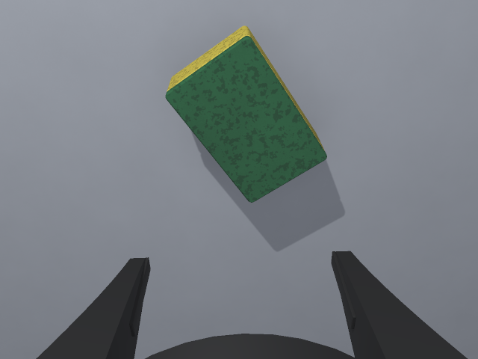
In tool terms, how much left/right and up/down until the tool tip points at the spot at <246, 274>? No need to be exact. Say it as you would aloud.
Answer:
right one centimetre / down twenty centimetres
What lateral offset separates the spot at <10, 180> from the gripper's fingertips? No need to be exact. Say it as you would aloud.
Answer:
left eighteen centimetres
Does aligning the hand with the spot at <328, 81> involve moving right?
Answer:
yes
If the gripper moves 37 centimetres in the direction it points, is it still short of the sponge at <246, 116>, or not?
Answer:
no
Distance the end effector must still advance to draw even with the spot at <328, 81>? No need to be exact. Say it as you would aloud.
Answer:
twenty-one centimetres
